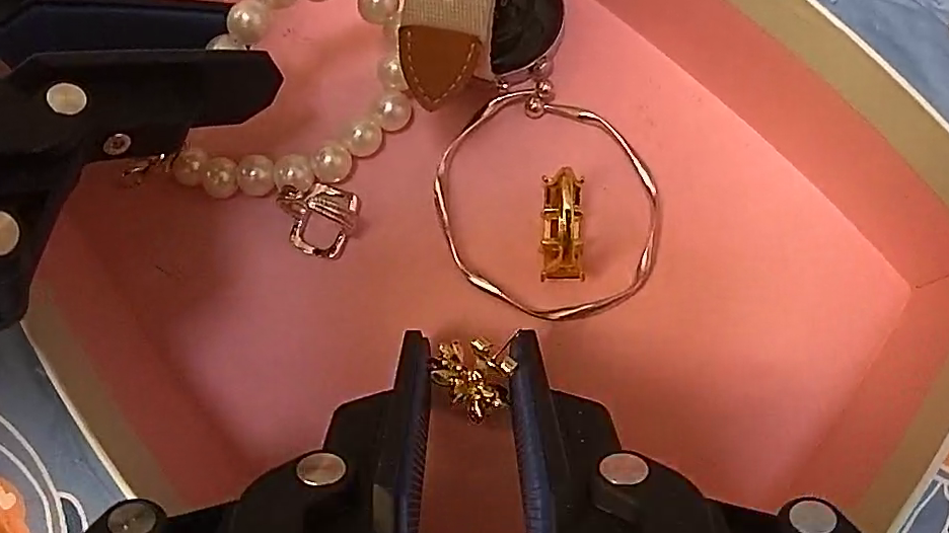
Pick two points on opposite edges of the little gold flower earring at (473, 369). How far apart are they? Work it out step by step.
True size ≈ 1.8 cm
Edge pixels: (473, 338), (473, 423)
Size in pixels = 423 − 338 = 85 px
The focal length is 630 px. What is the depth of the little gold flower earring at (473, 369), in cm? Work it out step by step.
Distance from the camera = focal length × true size ÷ size in pixels = 630 × 1.8 ÷ 85 = 13.3 cm
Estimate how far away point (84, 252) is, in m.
0.137
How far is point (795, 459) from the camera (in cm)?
11.9
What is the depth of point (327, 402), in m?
0.128
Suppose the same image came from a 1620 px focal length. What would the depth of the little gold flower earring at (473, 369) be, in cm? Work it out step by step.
Distance from the camera = focal length × true size ÷ size in pixels = 1620 × 1.8 ÷ 85 = 34.3 cm
